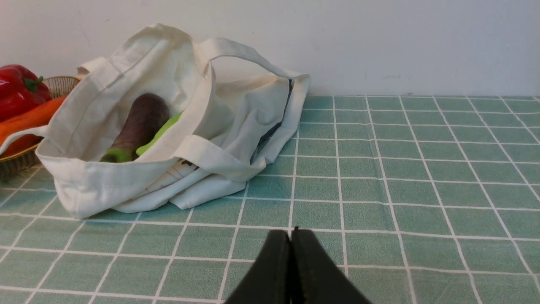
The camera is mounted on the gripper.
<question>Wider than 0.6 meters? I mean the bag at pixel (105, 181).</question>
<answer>no</answer>
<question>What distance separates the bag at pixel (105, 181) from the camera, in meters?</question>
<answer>0.338 meters</answer>
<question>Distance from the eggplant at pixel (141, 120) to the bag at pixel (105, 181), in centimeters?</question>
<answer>10.6 centimeters</answer>
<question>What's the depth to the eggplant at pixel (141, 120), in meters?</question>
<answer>0.424 meters</answer>
